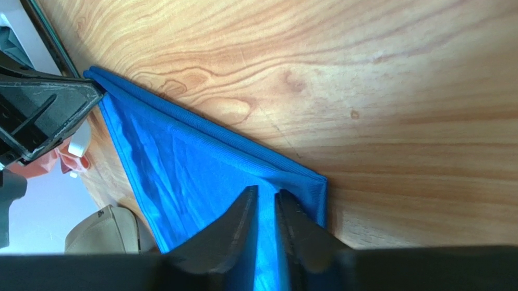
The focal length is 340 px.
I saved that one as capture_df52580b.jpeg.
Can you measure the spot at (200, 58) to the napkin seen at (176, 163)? Around 9.7cm
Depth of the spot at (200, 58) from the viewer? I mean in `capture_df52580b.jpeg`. Around 15.3cm
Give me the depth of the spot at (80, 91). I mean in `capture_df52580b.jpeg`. Around 27.6cm
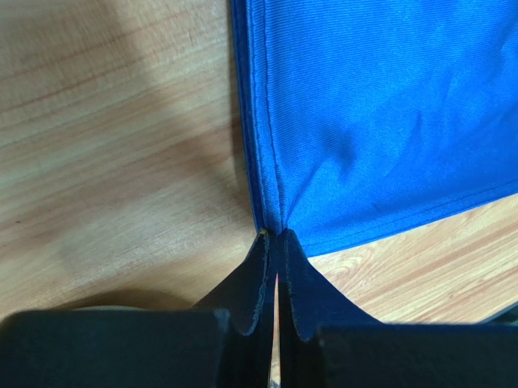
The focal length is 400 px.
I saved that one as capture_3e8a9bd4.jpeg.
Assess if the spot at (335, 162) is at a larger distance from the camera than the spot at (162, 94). Yes
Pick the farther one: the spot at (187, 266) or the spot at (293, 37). The spot at (187, 266)
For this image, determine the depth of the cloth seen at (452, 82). Around 14.5cm
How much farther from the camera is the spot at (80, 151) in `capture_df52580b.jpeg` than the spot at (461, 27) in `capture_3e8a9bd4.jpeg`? 23.5cm
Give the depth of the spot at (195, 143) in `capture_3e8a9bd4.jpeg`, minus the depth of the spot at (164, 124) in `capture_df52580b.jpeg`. -8.4cm
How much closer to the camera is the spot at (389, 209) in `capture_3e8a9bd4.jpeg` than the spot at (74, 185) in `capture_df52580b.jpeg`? 67.6cm
